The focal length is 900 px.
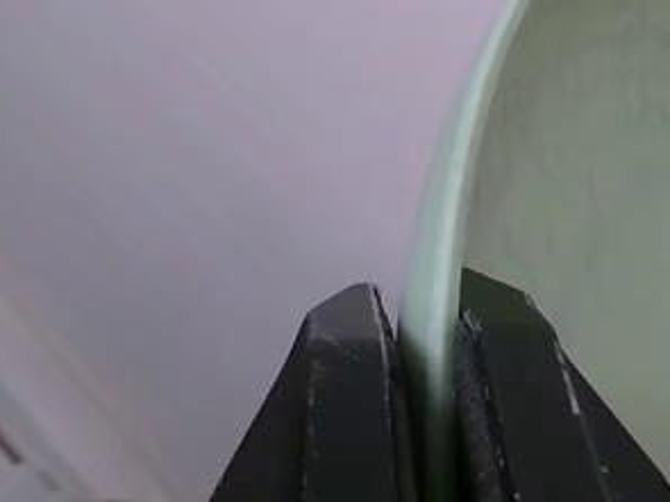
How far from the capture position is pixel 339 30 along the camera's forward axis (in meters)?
0.782

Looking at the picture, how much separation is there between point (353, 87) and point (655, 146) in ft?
2.201

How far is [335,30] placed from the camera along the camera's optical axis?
2.576 ft

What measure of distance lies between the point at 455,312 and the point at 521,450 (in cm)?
1.6

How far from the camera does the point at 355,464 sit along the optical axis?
0.066 meters

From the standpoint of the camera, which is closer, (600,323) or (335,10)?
(600,323)

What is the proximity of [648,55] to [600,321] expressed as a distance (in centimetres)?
4.4

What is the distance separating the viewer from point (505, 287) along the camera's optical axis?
0.082 m

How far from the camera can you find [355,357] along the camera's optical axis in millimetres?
75

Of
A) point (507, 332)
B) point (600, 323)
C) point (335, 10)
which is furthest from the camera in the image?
point (335, 10)

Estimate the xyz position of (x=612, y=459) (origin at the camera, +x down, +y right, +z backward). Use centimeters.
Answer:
(1.6, 2.1, -6.7)

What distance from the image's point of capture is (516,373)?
0.239 ft

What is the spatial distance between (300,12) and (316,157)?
0.481ft

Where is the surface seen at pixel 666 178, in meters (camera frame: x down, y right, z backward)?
(-0.012, 0.055, -0.150)

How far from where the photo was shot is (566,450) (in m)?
0.067

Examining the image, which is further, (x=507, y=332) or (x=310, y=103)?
(x=310, y=103)

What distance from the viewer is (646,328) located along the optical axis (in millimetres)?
147

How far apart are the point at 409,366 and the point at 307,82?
76.8 centimetres

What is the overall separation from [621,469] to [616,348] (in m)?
0.079

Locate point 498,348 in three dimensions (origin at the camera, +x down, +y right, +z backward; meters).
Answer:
(0.008, 0.014, -0.075)

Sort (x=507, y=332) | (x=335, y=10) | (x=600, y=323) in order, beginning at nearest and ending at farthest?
(x=507, y=332), (x=600, y=323), (x=335, y=10)

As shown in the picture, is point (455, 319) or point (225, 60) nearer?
point (455, 319)

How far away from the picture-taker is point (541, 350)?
2.95 inches
